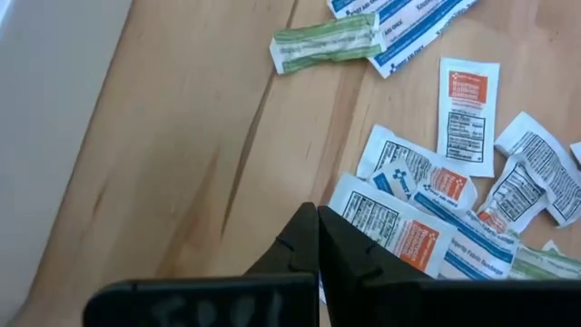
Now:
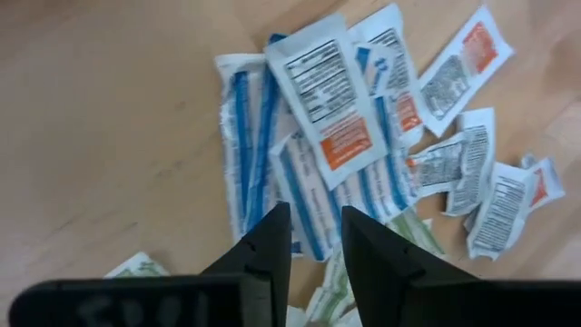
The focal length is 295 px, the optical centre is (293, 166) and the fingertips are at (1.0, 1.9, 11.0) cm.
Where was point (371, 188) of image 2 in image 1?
[467, 261]
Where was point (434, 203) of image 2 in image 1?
[541, 224]
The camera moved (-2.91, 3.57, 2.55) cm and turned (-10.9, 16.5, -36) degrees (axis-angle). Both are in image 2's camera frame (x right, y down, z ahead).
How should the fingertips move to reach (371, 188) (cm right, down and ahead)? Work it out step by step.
Same point in image 1: (467, 261)
Lens distortion: small
Without the rotation = (467, 261) rotated by (10.9, -16.5, 36) degrees = (307, 247)
Shift in x = 307 - 371 = -64 px
Pixels from centre = 307 - 293 = 14 px
Depth = (focal length * move right - pixels from centre * move ahead) / shift = (295 * (-2.91) - 14 * 2.55) / (-64) = (-858.45 - 35.7) / (-64) = -894.15 / (-64) = 14.0 cm
Right of the camera = (x - centre x) * depth / focal length = (371 - 293) * 14.0 / 295 = 3.7 cm
Down from the camera = (y - centre y) * depth / focal length = (188 - 166) * 14.0 / 295 = 1.0 cm
From the fingertips = (right, down, depth) - fingertips = (3.7, 1.0, 14.0) - (1.0, 1.9, 11.0) = (2.7, -0.9, 3.0) cm
If I closed now, would that point be between the fingertips? no
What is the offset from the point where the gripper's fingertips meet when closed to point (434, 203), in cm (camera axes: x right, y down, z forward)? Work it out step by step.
Same point in image 1: (541, 224)
Lens distortion: small
Without the rotation = (541, 224) rotated by (10.9, -16.5, 36) degrees = (371, 252)
Shift in x = 371 - 434 = -63 px
Pixels from centre = 371 - 293 = 78 px
Depth = (focal length * move right - pixels from centre * move ahead) / shift = (295 * (-2.91) - 78 * 2.55) / (-63) = (-858.45 - 198.9) / (-63) = -1057.35 / (-63) = 16.8 cm
Right of the camera = (x - centre x) * depth / focal length = (434 - 293) * 16.8 / 295 = 8.0 cm
Down from the camera = (y - centre y) * depth / focal length = (203 - 166) * 16.8 / 295 = 2.1 cm
From the fingertips = (right, down, depth) - fingertips = (8.0, 2.1, 16.8) - (1.0, 1.9, 11.0) = (7.0, 0.2, 5.8) cm
If I closed now, would that point be between the fingertips? no
